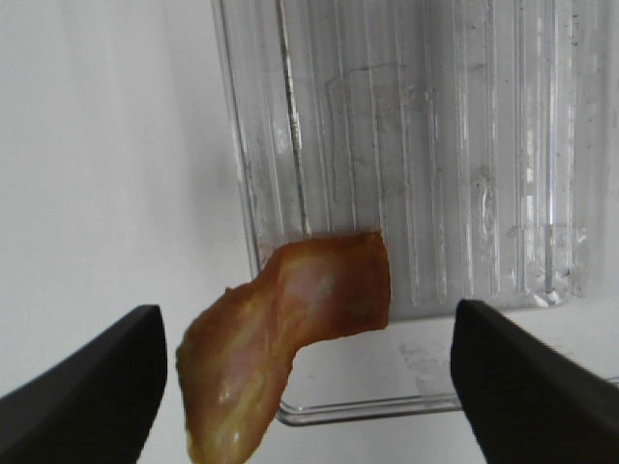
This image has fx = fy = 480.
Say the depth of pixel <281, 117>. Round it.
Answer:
19 centimeters
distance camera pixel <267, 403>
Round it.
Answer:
14 centimeters
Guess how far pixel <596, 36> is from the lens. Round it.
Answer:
18 centimeters
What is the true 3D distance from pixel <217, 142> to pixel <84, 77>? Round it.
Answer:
5 centimeters
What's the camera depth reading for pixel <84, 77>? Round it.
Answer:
18 centimeters
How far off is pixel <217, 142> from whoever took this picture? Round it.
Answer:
19 centimeters
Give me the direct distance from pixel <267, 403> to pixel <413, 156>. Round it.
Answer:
11 centimeters
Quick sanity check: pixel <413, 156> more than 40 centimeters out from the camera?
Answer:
nope
